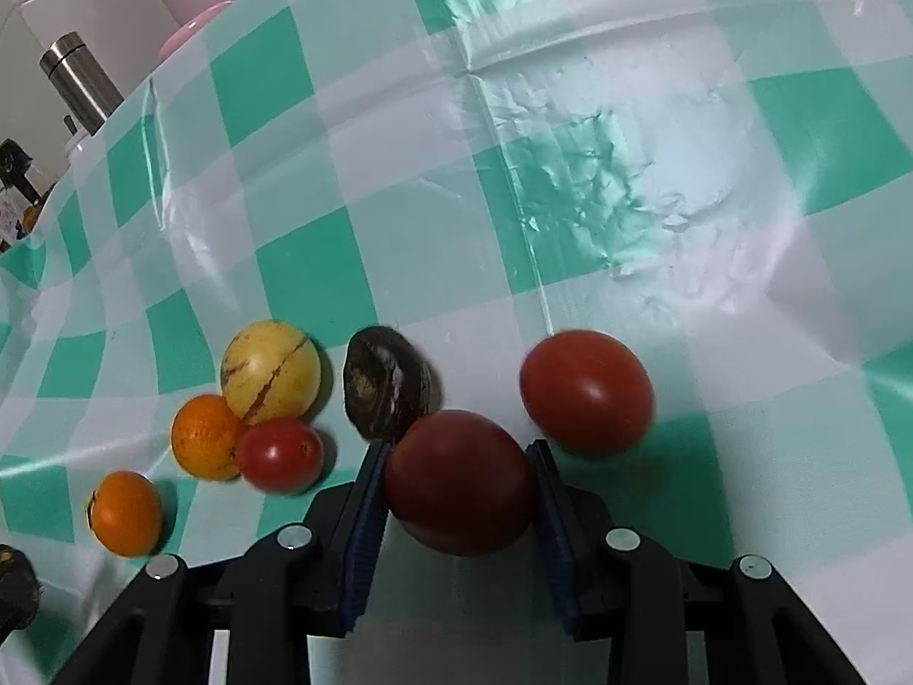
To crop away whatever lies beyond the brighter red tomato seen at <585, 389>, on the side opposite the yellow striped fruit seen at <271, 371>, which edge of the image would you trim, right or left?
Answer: right
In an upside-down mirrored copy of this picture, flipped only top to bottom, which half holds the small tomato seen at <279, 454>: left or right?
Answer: left
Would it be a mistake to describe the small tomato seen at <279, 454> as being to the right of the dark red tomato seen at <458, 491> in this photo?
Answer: yes
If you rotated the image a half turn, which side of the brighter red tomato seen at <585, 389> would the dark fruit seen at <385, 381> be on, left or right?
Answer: right
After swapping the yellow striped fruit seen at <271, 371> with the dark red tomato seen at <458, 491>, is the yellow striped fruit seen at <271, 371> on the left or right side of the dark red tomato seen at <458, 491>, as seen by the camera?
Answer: right
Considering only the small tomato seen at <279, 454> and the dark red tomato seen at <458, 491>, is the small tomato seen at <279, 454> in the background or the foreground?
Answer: the background
